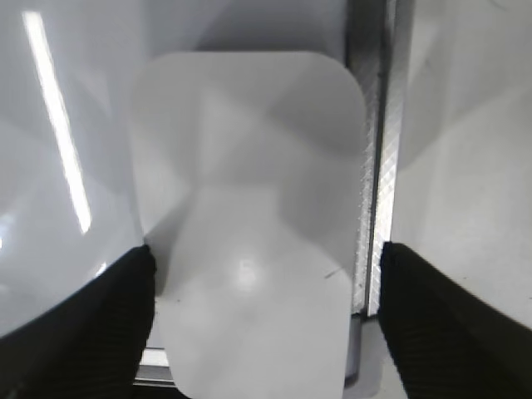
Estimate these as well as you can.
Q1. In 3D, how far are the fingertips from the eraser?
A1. 1.7cm.

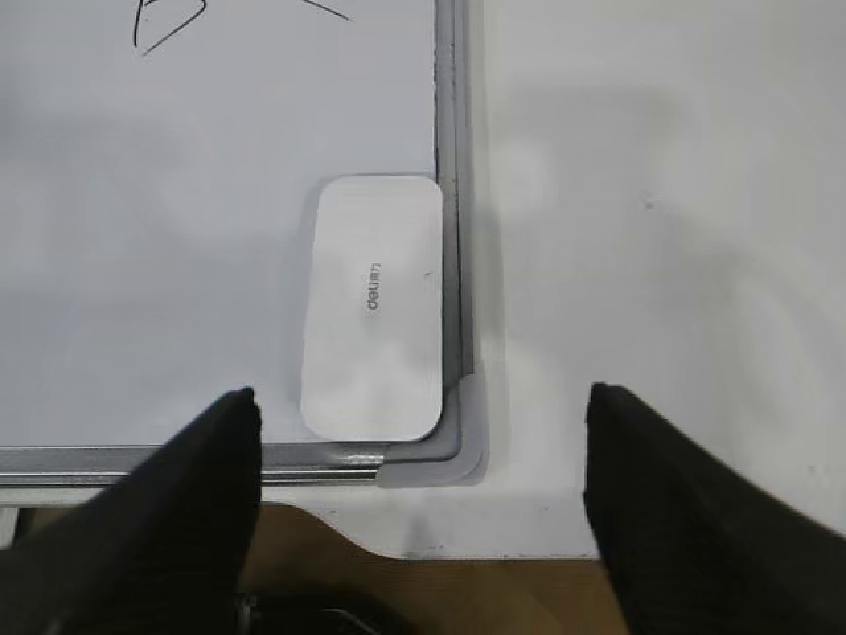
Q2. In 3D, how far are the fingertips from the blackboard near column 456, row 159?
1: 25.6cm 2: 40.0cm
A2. 1

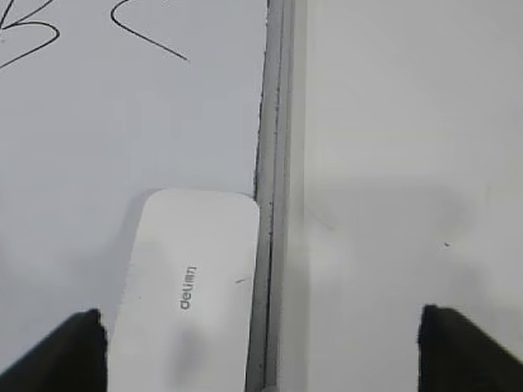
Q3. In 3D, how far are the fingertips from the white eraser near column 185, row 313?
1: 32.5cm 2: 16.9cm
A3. 2

